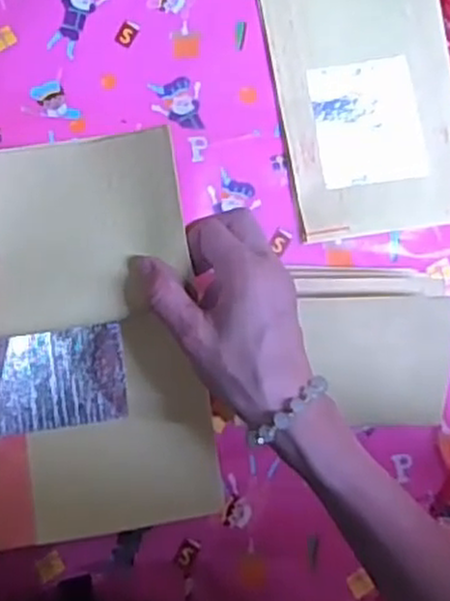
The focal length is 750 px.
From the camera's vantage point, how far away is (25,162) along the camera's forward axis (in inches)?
17.33

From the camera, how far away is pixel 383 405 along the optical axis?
58.8 cm

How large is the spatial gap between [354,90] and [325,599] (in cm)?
41.1

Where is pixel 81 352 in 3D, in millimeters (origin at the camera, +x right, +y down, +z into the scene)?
(-89, 30, 468)

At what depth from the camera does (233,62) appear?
635 mm

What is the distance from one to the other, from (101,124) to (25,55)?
0.291 feet

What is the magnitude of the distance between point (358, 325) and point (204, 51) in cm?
26.5

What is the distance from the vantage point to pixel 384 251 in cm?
66.5

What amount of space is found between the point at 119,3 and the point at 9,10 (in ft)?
0.315

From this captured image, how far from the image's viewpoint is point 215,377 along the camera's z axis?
0.417 meters

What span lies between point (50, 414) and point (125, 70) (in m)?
0.306

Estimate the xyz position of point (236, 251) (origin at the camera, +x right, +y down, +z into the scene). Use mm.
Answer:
(6, -29, 424)

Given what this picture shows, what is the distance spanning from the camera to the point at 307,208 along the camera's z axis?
64.3 cm

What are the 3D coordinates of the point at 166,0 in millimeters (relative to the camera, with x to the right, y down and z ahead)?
(-50, -264, 621)

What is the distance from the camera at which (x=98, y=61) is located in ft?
2.014

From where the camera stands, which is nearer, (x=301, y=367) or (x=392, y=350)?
(x=301, y=367)

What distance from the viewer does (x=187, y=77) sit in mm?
629

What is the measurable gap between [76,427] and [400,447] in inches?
12.21

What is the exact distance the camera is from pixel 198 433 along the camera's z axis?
48.4 centimetres
